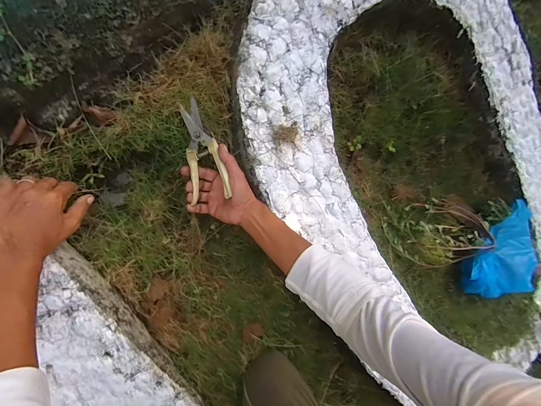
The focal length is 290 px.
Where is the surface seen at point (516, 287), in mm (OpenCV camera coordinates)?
(632, 216, 736)

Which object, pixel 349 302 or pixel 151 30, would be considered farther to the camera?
pixel 151 30

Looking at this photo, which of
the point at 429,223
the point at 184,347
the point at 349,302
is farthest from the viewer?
the point at 429,223

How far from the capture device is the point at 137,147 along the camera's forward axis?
483 millimetres

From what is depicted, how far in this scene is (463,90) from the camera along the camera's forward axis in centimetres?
73.2

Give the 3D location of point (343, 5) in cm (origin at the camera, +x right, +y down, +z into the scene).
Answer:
(13.0, -35.3, 51.4)

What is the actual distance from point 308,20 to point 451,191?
0.638m

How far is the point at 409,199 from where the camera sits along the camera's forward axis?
2.708 feet

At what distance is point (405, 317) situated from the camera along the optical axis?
32.4cm

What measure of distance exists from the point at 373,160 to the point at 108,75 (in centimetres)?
65.9

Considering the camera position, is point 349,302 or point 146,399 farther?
point 146,399

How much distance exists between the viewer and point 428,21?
0.647 meters

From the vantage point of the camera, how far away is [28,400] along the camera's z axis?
245mm

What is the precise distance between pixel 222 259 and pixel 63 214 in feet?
0.920

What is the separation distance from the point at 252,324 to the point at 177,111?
0.426 meters

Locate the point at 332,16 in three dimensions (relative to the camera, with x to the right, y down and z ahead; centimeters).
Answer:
(11.0, -33.1, 51.0)

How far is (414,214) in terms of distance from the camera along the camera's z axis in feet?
2.718

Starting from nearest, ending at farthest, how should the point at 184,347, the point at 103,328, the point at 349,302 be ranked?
the point at 349,302, the point at 103,328, the point at 184,347

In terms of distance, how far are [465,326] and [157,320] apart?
0.777 m

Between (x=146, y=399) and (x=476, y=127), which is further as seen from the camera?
(x=476, y=127)

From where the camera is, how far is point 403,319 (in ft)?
1.049

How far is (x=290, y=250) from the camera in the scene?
426 millimetres

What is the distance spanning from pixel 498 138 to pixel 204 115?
74.6 centimetres
